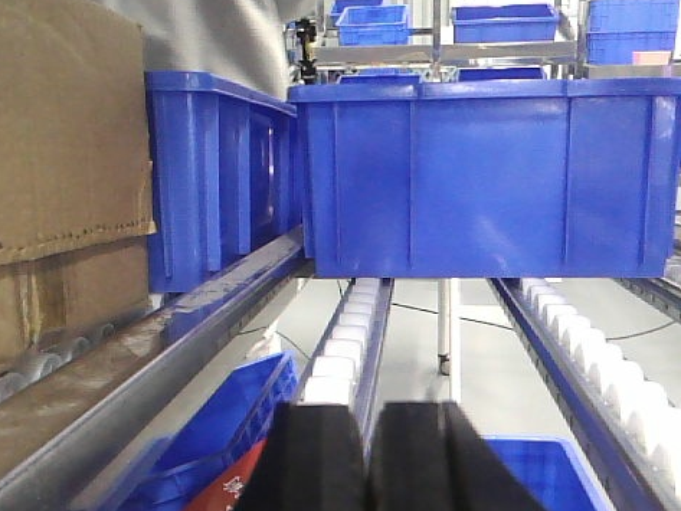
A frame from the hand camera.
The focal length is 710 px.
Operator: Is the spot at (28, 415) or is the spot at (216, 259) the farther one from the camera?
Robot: The spot at (216, 259) is deeper.
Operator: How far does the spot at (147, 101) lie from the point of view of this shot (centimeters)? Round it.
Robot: It's 53 cm away.
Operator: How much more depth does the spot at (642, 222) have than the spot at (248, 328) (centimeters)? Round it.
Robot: About 10 cm further away.
